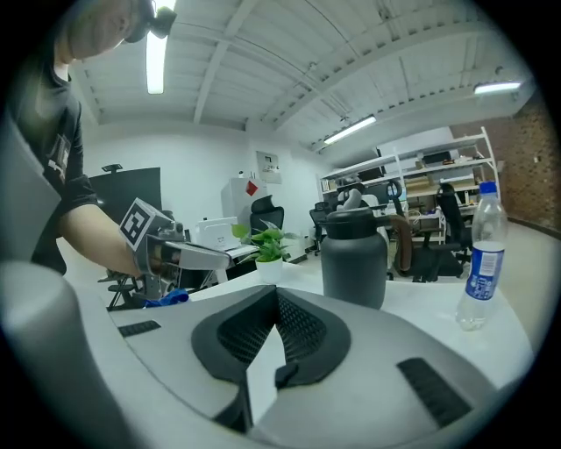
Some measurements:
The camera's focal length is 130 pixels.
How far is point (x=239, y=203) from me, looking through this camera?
Approx. 5.1 feet.
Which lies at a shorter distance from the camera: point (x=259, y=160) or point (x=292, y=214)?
Point (x=259, y=160).
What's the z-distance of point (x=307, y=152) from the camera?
Approx. 10.8 feet.
